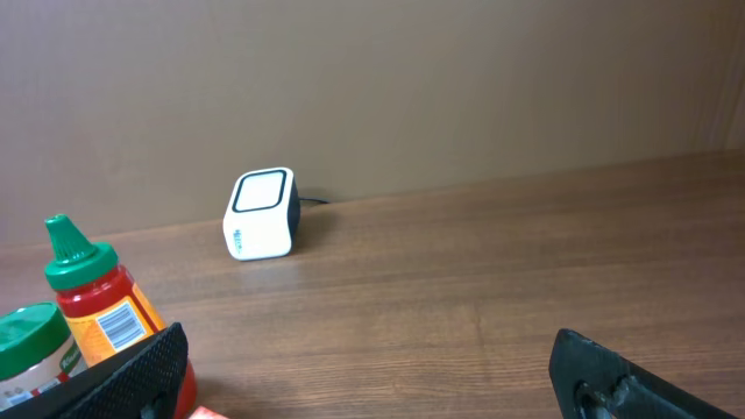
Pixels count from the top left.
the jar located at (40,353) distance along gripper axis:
14 cm
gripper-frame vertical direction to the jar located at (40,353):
Down
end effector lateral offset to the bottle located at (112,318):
18 cm left
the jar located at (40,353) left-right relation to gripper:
Left
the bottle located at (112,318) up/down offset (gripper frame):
10 cm down
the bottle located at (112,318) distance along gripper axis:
13 cm
